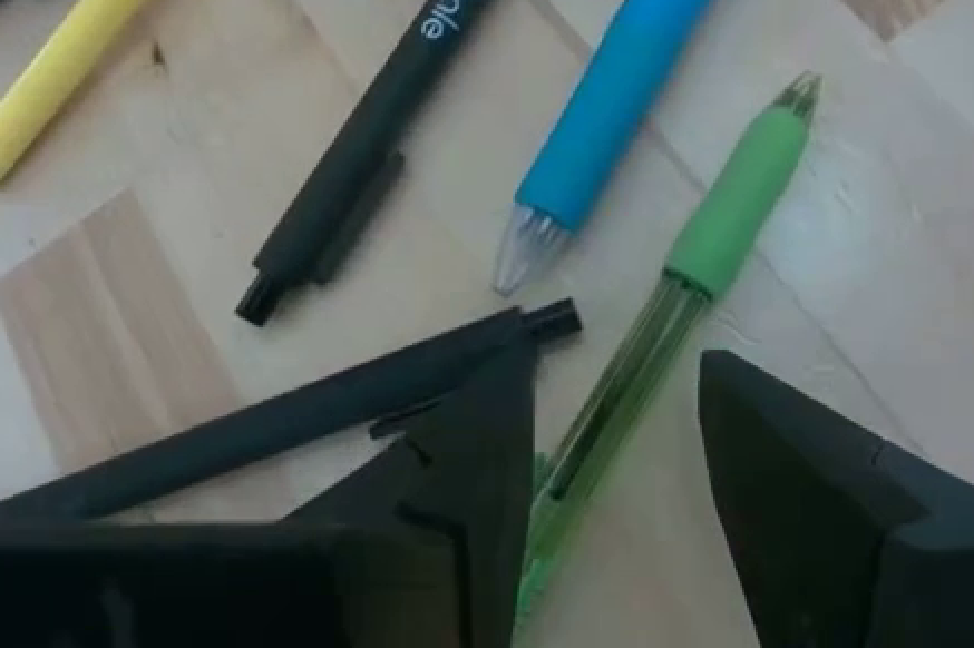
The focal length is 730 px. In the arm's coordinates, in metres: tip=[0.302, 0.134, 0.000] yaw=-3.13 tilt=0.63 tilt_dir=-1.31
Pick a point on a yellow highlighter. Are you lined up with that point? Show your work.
Yellow highlighter: at (105, 10)
Where the gripper would land, going straight down: (631, 383)
Offset right in the picture ≈ -0.112 m
Offset up in the picture ≈ 0.081 m
Picture right, in the arm's axes = (cos(yaw), sin(yaw)) = (cos(-3.13), sin(-3.13)) = (-1.000, -0.012)
Picture up, in the arm's axes = (-sin(yaw), cos(yaw)) = (0.012, -1.000)
Move = offset right × picture right + offset up × picture up = -0.112 × (-1.000, -0.012) + 0.081 × (0.012, -1.000) = (0.113, -0.080) m
Goal = tip + move = (0.302, 0.134) + (0.113, -0.080) = (0.415, 0.054) m
Distance to move = √(0.113² + (-0.080)²) = 0.138 m
Lined up (within 0.02 m)? 0.138 ≥ 0.02, so no
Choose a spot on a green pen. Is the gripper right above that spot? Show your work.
Green pen: at (714, 243)
Where the gripper would land, going straight down: (631, 383)
Offset right in the picture ≈ 0.015 m
Offset up in the picture ≈ 0.023 m
Picture right, in the arm's axes = (cos(yaw), sin(yaw)) = (cos(-3.13), sin(-3.13)) = (-1.000, -0.012)
Picture up, in the arm's axes = (-sin(yaw), cos(yaw)) = (0.012, -1.000)
Move = offset right × picture right + offset up × picture up = 0.015 × (-1.000, -0.012) + 0.023 × (0.012, -1.000) = (-0.015, -0.023) m
Goal = tip + move = (0.302, 0.134) + (-0.015, -0.023) = (0.287, 0.111) m
Distance to move = √((-0.015)² + (-0.023)²) = 0.027 m
Lined up (within 0.02 m)? 0.027 ≥ 0.02, so no
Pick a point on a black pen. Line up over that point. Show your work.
Black pen: at (308, 246)
Where the gripper would land, going straight down: (631, 383)
Offset right in the picture ≈ -0.060 m
Offset up in the picture ≈ 0.026 m
Picture right, in the arm's axes = (cos(yaw), sin(yaw)) = (cos(-3.13), sin(-3.13)) = (-1.000, -0.012)
Picture up, in the arm's axes = (-sin(yaw), cos(yaw)) = (0.012, -1.000)
Move = offset right × picture right + offset up × picture up = -0.060 × (-1.000, -0.012) + 0.026 × (0.012, -1.000) = (0.060, -0.025) m
Goal = tip + move = (0.302, 0.134) + (0.060, -0.025) = (0.362, 0.109) m
Distance to move = √(0.060² + (-0.025)²) = 0.065 m
Lined up before moving (within 0.02 m)? 0.065 ≥ 0.02, so no
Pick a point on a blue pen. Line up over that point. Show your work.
Blue pen: at (616, 87)
Where the gripper would land, going straight down: (631, 383)
Offset right in the picture ≈ 0.000 m
Offset up in the picture ≈ 0.053 m
Picture right, in the arm's axes = (cos(yaw), sin(yaw)) = (cos(-3.13), sin(-3.13)) = (-1.000, -0.012)
Picture up, in the arm's axes = (-sin(yaw), cos(yaw)) = (0.012, -1.000)
Move = offset right × picture right + offset up × picture up = 0.000 × (-1.000, -0.012) + 0.053 × (0.012, -1.000) = (0.001, -0.053) m
Goal = tip + move = (0.302, 0.134) + (0.001, -0.053) = (0.303, 0.081) m
Distance to move = √(0.001² + (-0.053)²) = 0.053 m
Lined up before moving (within 0.02 m)? 0.053 ≥ 0.02, so no
